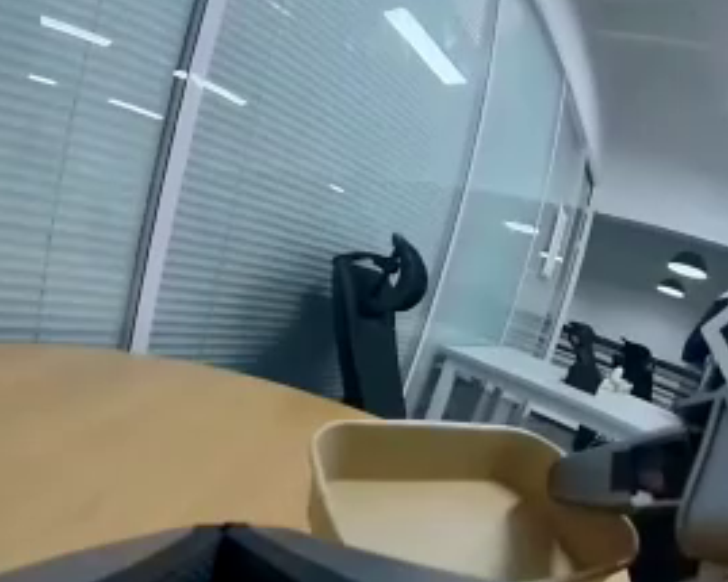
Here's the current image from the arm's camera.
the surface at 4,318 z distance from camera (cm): 43.8
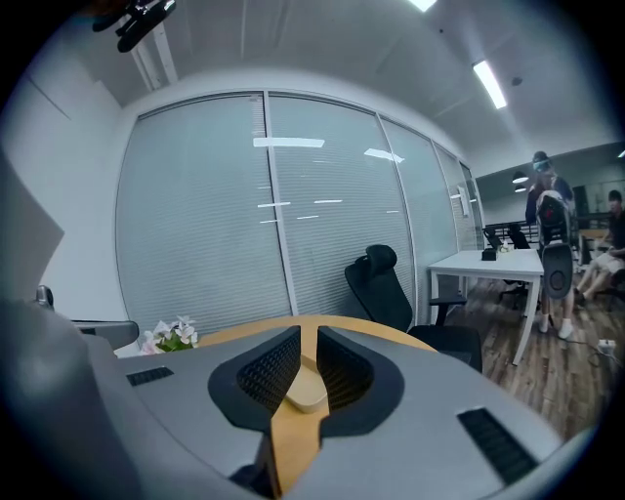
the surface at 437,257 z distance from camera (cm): 129.3
